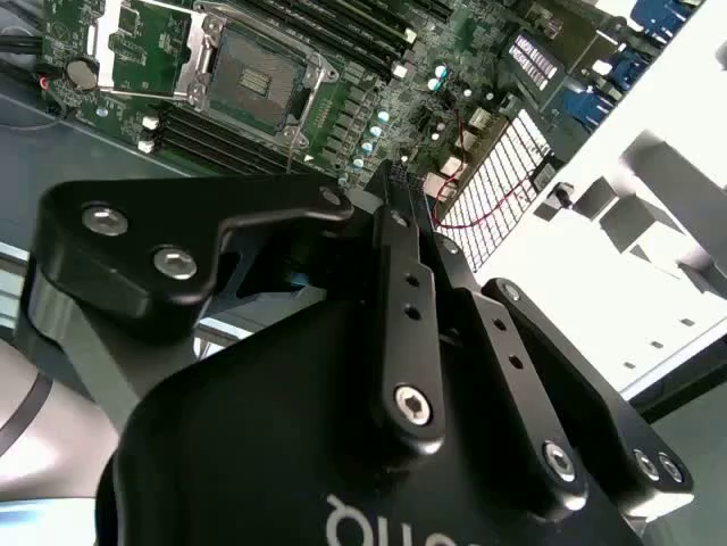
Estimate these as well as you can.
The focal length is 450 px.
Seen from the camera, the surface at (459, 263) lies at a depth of 5.0 in.
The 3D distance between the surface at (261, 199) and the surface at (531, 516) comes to 3.1 in.
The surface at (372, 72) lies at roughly 12.3 in from the camera.
